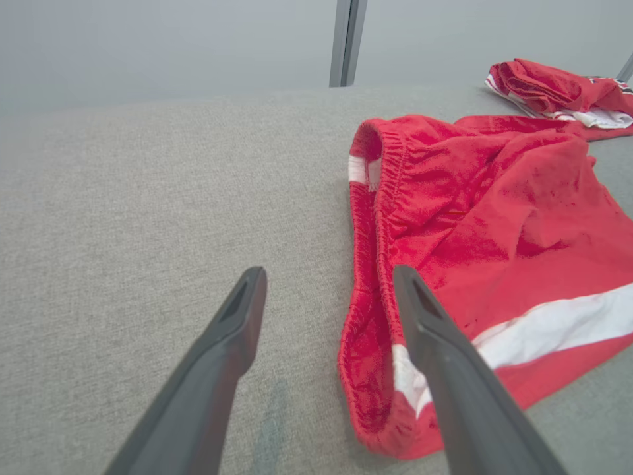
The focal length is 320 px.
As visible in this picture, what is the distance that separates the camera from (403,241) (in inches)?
8.02

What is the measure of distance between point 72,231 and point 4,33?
51.0 centimetres

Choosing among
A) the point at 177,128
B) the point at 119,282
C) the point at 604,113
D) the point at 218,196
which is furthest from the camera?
the point at 604,113

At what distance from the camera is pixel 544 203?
235mm

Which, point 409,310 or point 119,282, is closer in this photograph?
point 409,310

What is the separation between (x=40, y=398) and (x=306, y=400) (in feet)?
0.418

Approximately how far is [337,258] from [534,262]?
0.143m

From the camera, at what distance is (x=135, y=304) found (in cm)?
19.1

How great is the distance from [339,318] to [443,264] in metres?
0.073

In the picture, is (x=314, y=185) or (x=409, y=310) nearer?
(x=409, y=310)

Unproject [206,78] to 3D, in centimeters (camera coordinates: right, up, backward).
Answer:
(-21.1, 30.7, -63.2)

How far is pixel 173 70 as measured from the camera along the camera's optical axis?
0.603 m

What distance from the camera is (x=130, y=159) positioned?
283mm

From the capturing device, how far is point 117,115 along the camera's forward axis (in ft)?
1.111

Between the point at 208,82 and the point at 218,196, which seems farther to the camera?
the point at 208,82

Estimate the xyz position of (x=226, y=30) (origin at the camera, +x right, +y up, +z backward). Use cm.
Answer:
(-16.2, 37.3, -58.2)

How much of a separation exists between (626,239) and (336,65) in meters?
0.627

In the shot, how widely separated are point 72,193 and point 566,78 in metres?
0.529

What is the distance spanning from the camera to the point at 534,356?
0.174 meters

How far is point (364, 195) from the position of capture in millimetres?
222

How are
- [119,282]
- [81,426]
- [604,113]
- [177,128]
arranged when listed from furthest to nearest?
[604,113] → [177,128] → [119,282] → [81,426]

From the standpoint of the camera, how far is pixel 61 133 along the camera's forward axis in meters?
0.314

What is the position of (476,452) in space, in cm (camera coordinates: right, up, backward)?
(2.7, -3.6, -5.4)
